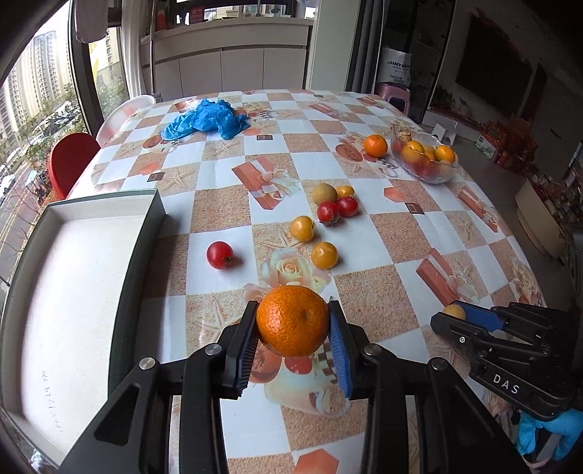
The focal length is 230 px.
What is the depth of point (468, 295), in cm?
18.7
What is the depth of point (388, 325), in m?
0.167
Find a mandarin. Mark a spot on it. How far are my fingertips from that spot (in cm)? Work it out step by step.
Where the fingertips would meet: pixel (293, 307), depth ≈ 13.1 cm
Mandarin: pixel (292, 320), depth ≈ 9.7 cm
Ahead = object depth - fingertip depth = 9.7 - 13.1 = -3.4 cm
Right of the fingertips ≈ 0.0 cm
Down from the fingertips ≈ -0.3 cm
Distance = √(ahead² + right² + down²) = √((-3.4)² + 0.0² + (-0.3)²) = 3.4 cm
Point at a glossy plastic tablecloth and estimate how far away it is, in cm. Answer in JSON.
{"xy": [226, 204], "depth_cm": 23.2}
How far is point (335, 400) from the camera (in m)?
0.131
